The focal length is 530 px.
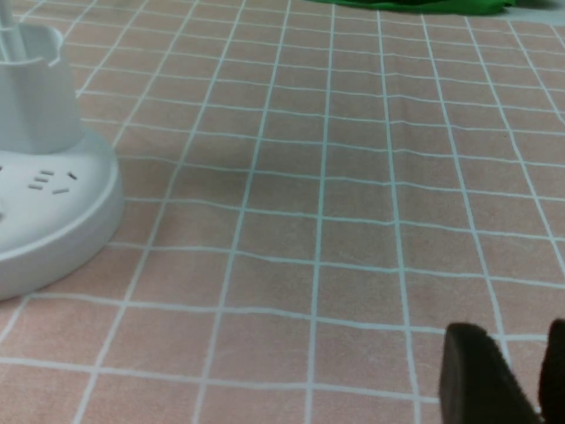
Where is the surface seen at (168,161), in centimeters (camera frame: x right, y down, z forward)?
(-7.6, -3.4, 36.8)

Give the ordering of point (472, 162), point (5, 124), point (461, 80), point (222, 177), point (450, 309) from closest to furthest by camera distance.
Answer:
point (450, 309), point (5, 124), point (222, 177), point (472, 162), point (461, 80)

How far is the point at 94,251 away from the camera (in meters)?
0.297

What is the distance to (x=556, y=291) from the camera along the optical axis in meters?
0.294

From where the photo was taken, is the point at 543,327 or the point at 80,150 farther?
the point at 80,150

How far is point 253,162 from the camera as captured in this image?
1.220 feet

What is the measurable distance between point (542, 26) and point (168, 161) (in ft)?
1.508

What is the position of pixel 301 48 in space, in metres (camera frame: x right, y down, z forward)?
(0.018, -0.155, 0.511)

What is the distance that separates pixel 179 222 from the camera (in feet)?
1.061

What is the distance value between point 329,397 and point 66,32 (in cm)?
42.3

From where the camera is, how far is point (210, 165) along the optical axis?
36.7 centimetres

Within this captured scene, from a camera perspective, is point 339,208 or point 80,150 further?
point 339,208

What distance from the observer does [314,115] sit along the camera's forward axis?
42.4cm

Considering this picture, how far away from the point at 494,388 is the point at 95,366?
208 millimetres

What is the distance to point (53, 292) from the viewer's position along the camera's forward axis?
280mm

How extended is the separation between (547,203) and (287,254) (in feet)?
0.607

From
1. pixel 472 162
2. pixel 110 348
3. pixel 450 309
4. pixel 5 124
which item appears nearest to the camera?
pixel 110 348

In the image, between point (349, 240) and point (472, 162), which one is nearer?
point (349, 240)

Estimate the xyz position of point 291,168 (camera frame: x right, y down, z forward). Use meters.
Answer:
(0.006, -0.030, 0.369)

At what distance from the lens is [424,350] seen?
26.1 centimetres

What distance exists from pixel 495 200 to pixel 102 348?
0.257 meters

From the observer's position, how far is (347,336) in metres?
0.265

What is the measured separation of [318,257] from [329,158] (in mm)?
98
